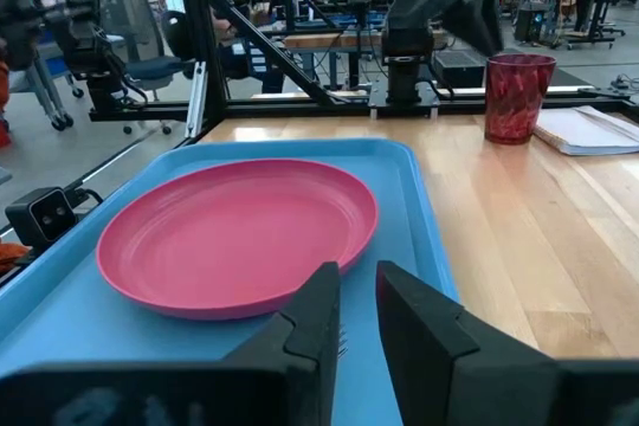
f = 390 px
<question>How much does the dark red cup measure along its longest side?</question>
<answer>I'd guess 12.3 centimetres.</answer>
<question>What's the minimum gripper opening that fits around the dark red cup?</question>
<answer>Maybe 7.5 centimetres.</answer>
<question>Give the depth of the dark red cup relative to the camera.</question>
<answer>About 50.5 centimetres from the camera.</answer>
